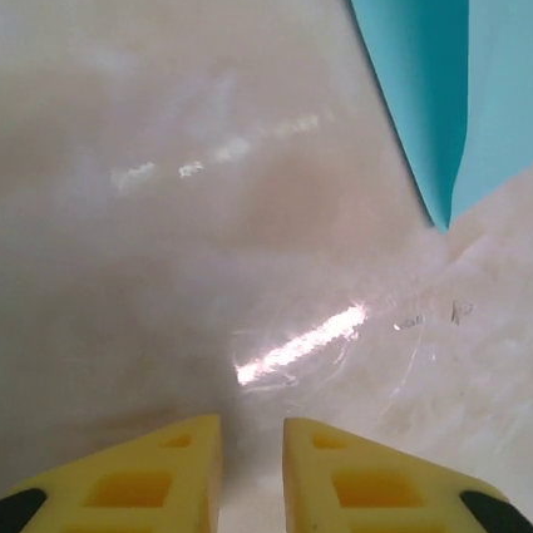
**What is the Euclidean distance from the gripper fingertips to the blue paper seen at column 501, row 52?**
11.0 cm

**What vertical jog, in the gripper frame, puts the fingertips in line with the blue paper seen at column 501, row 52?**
up by 6.5 cm

